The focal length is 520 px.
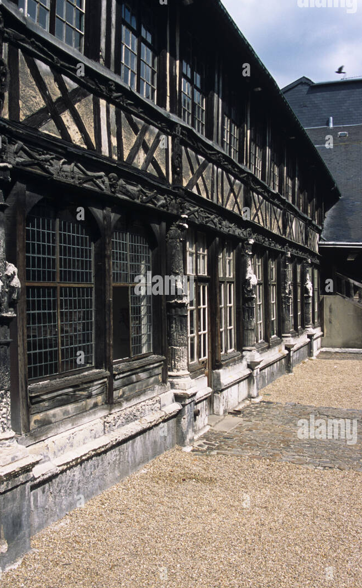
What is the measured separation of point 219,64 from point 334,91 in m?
23.6

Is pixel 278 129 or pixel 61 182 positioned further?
pixel 278 129

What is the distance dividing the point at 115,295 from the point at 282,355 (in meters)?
8.49

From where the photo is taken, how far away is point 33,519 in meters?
4.20

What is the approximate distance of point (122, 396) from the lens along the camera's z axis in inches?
231

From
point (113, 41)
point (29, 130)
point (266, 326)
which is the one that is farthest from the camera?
point (266, 326)

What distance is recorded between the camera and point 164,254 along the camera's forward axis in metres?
7.11

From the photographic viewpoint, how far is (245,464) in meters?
6.36

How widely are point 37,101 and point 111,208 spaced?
146cm

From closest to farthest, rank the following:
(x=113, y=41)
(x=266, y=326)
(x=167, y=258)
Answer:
(x=113, y=41) → (x=167, y=258) → (x=266, y=326)

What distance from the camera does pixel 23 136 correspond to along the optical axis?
13.8ft

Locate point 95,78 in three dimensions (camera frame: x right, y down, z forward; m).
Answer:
(-0.88, -2.23, 5.42)

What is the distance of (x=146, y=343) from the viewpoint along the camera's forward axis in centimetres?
688

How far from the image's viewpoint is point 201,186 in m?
8.46

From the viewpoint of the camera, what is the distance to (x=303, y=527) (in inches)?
181

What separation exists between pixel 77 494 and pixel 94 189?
2.95 metres

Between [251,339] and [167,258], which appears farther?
[251,339]

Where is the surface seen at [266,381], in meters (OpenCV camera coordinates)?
(2.02, 2.08, 12.28)

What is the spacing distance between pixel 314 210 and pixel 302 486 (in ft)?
53.0

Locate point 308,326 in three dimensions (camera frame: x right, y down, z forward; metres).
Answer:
(4.49, 1.14, 18.41)

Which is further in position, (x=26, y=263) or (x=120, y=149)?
(x=120, y=149)

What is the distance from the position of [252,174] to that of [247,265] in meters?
2.04

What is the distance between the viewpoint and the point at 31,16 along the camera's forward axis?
15.5 feet
